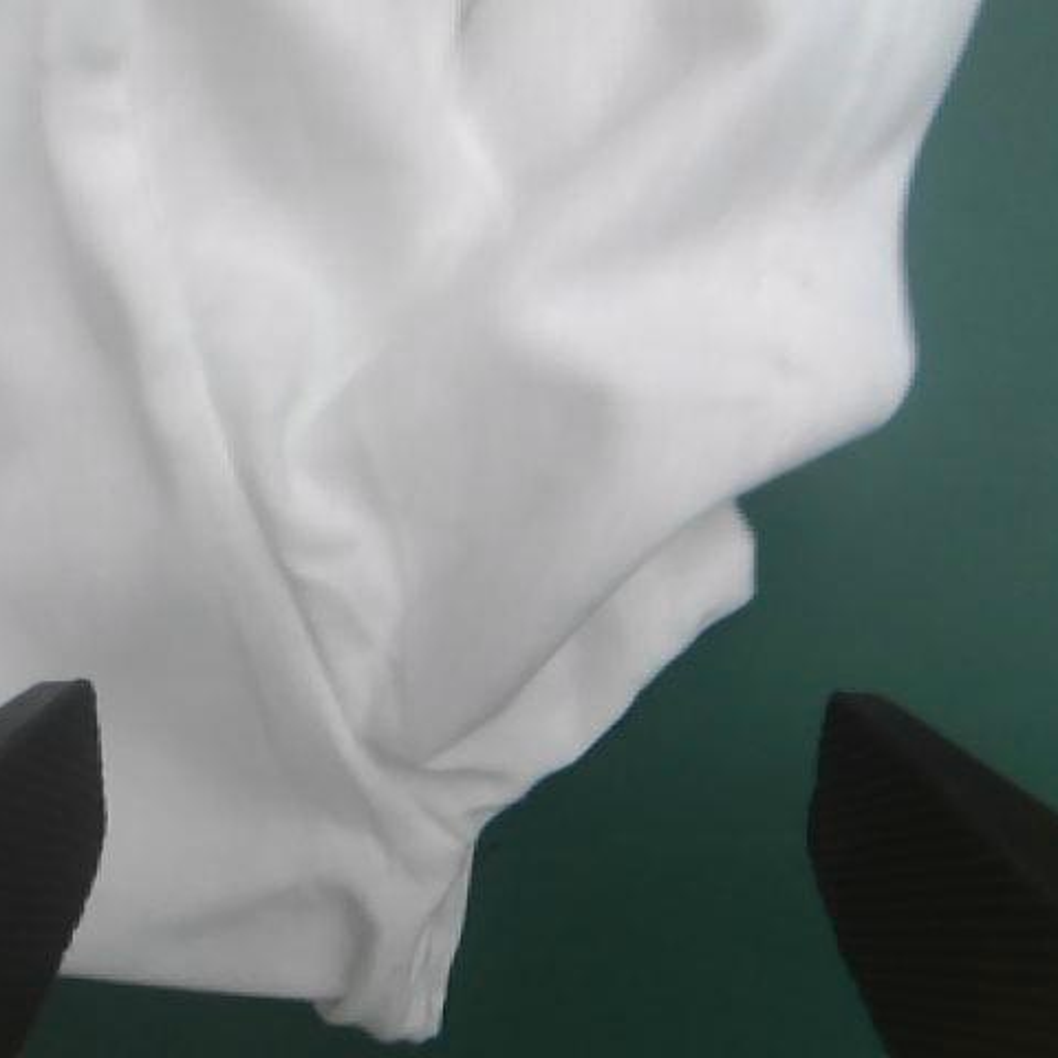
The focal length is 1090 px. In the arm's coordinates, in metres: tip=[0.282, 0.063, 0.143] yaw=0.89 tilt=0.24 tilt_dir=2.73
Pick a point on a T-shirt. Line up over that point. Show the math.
T-shirt: at (406, 508)
Spot straight below the gripper: (481, 608)
Offset right in the picture: about -0.013 m
Offset up in the picture: about 0.018 m
Picture right, in the arm's axes = (cos(yaw), sin(yaw)) = (cos(0.89), sin(0.89)) = (0.629, 0.777)
Picture up, in the arm's axes = (-sin(yaw), cos(yaw)) = (-0.777, 0.629)
Move = offset right * picture right + offset up * picture up = -0.013 * (0.629, 0.777) + 0.018 * (-0.777, 0.629) = (-0.022, 0.001) m
New position = tip + move = (0.282, 0.063) + (-0.022, 0.001) = (0.260, 0.064) m
Distance to move = sqrt((-0.022)^2 + 0.001^2) = 0.022 m
Lined up to begin with (within 0.02 m)? 0.022 >= 0.02, so no
